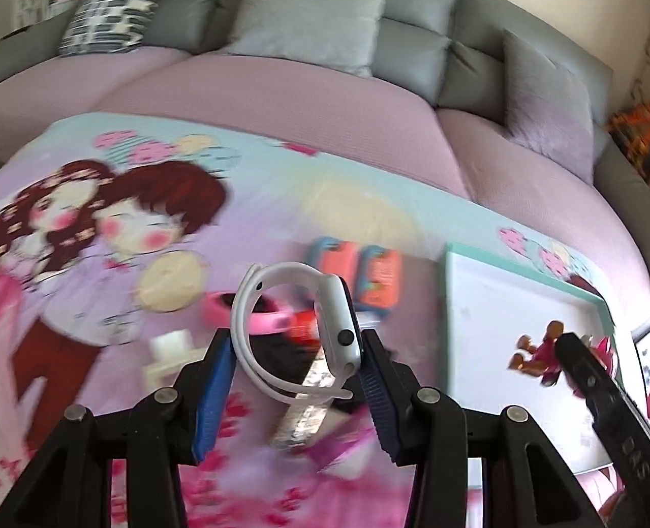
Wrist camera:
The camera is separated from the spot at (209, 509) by 142 millimetres.
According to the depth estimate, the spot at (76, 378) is 167 millimetres from the camera.
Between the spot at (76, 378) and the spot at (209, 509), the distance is 136 millimetres.
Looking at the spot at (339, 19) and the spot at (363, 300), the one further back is the spot at (339, 19).
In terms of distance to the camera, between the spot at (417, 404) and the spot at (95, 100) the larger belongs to the spot at (95, 100).
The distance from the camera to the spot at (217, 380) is 87 millimetres.
